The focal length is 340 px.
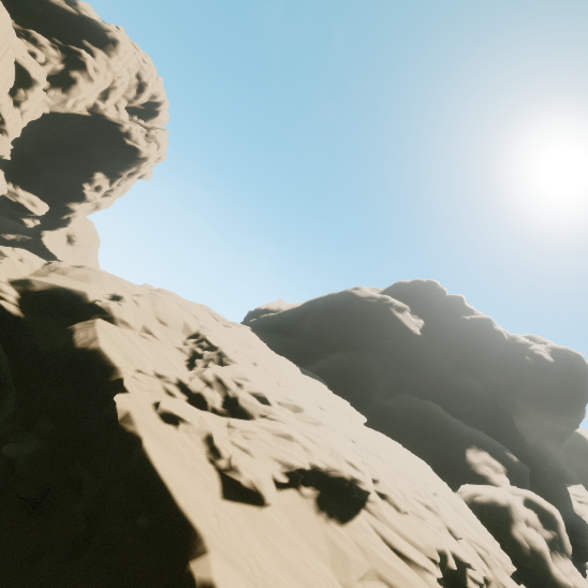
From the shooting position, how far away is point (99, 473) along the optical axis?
9.20 meters

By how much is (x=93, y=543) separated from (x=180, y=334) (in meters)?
10.8

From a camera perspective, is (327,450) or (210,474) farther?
(327,450)

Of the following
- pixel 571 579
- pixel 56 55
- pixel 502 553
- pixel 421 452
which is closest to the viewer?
pixel 502 553

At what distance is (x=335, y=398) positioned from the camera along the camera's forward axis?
90.9 ft

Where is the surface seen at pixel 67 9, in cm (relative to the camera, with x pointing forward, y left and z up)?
(4283, 2835, 3559)

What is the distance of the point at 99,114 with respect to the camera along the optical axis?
5169 cm

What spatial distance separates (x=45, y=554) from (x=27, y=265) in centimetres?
1400

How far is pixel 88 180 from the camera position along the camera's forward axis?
59020 millimetres

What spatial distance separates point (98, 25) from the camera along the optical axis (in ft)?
149

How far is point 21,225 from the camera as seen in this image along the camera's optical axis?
200 feet

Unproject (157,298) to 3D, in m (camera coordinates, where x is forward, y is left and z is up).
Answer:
(18.37, 7.28, -0.27)

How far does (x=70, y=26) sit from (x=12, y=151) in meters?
19.7

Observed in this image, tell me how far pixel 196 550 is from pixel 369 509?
675cm

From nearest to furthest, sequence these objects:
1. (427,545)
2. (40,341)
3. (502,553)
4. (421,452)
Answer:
(427,545) < (40,341) < (502,553) < (421,452)

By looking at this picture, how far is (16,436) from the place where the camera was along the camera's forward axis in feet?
34.7

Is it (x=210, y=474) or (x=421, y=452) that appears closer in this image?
(x=210, y=474)

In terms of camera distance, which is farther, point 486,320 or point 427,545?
point 486,320

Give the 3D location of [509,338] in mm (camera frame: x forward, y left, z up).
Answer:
(55791, -35107, -7304)

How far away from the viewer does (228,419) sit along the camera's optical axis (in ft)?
43.2

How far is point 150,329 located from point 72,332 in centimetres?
336

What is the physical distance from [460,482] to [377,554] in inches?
1027

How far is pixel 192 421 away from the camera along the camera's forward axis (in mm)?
11577
